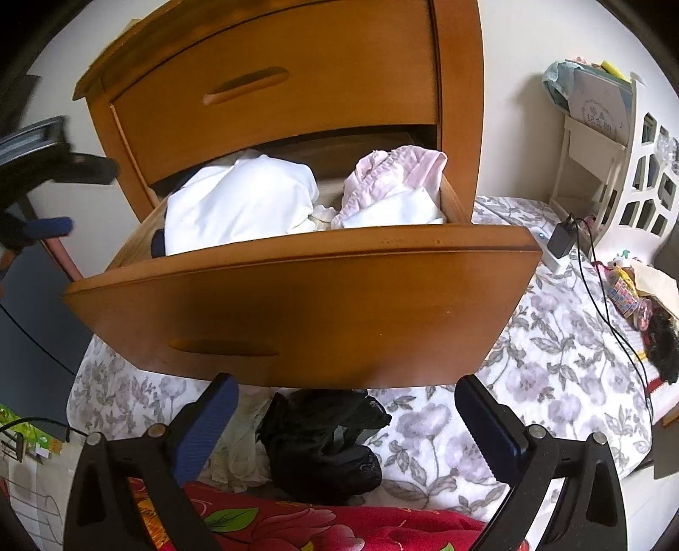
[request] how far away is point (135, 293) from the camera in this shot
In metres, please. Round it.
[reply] 0.13 m
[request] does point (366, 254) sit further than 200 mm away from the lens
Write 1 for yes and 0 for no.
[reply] 0
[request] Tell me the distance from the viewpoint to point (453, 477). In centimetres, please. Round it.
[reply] 24 cm
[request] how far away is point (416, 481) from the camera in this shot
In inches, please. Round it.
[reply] 10 in
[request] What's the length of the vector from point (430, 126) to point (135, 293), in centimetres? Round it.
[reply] 32 cm
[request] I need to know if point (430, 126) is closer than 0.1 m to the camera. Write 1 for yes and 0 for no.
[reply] 0
